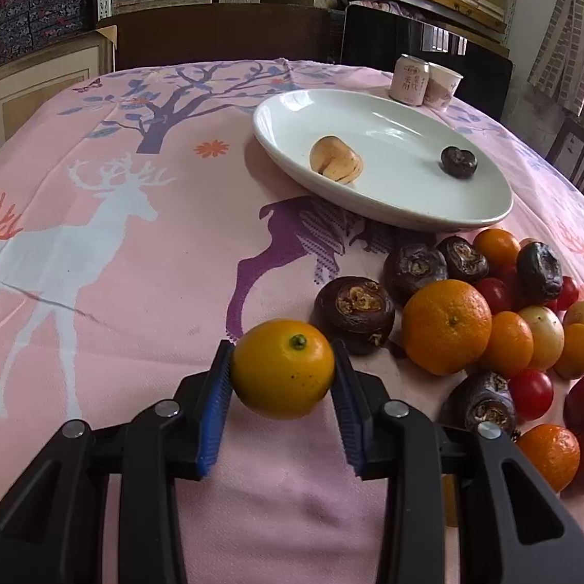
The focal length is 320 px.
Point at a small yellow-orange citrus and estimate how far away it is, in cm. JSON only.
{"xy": [283, 368], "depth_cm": 9.4}
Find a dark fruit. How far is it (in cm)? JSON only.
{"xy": [459, 162], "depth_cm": 27.4}
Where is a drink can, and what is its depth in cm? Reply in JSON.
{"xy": [411, 80], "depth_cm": 44.7}
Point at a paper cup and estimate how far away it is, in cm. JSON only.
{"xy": [441, 85], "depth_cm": 45.1}
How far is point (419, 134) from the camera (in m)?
0.334
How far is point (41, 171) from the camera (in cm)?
23.0
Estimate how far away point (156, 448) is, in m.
0.061
